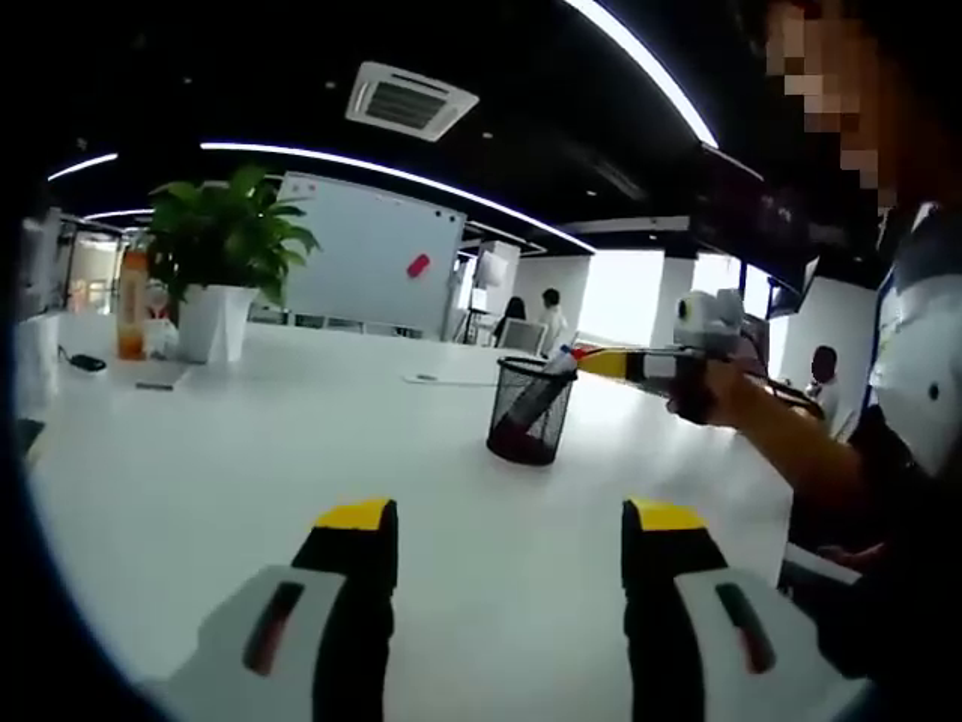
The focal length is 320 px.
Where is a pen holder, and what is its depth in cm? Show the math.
Location: (529, 412)
Opposite edges: (495, 403), (563, 420)
Apparent size = √((563 - 495)² + (420 - 403)²) = 70 px
Actual size ≈ 7.4 cm
Depth = focal length × actual size / apparent size = 320 × 7.4 / 70 = 33.8 cm
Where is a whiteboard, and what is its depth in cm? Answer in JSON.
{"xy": [372, 232], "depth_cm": 121.2}
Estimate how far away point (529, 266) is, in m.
5.83
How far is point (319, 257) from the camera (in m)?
1.11
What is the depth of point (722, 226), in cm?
76.3
